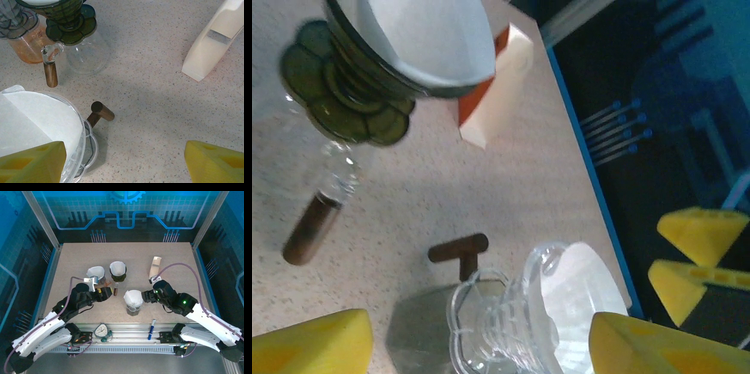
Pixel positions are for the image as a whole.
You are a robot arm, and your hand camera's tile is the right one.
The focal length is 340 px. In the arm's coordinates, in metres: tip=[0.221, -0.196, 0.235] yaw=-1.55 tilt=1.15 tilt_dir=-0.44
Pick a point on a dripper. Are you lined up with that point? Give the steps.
Dripper: at (544, 326)
Spot straight below the gripper: (259, 358)
Offset right in the picture ≈ 0.096 m
Offset up in the picture ≈ 0.015 m
Picture right, in the arm's axes = (cos(yaw), sin(yaw)) = (cos(-1.55), sin(-1.55)) = (0.021, -1.000)
Picture up, in the arm's axes = (-sin(yaw), cos(yaw)) = (1.000, 0.021)
Move = offset right × picture right + offset up × picture up = 0.096 × (0.021, -1.000) + 0.015 × (1.000, 0.021) = (0.017, -0.096) m
Target = tip + move = (0.221, -0.196) + (0.017, -0.096) = (0.238, -0.292) m
Length of the move = √(0.017² + (-0.096)²) = 0.097 m
Lined up (within 0.02 m)? 0.097 ≥ 0.02, so no
